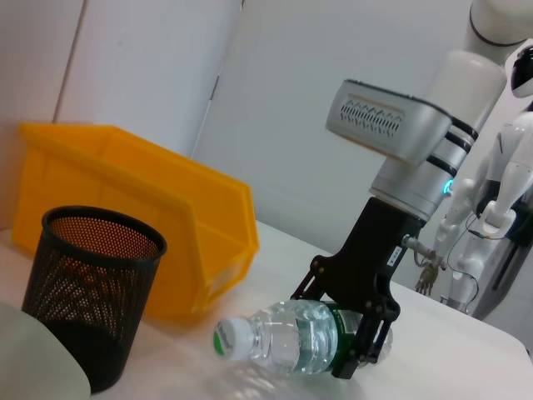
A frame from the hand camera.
Quick check: is the bottle too wide for fingers that open to 8.6cm? Yes or no? Answer: No.
Hey, the place where the bottle @ [295, 337] is: how would the yellow bin @ [104, 167] have to move to get there, in the camera's left/right, up/down and forward/back? Answer in centimetres. Answer: right 16.3 / down 14.1 / back 2.3
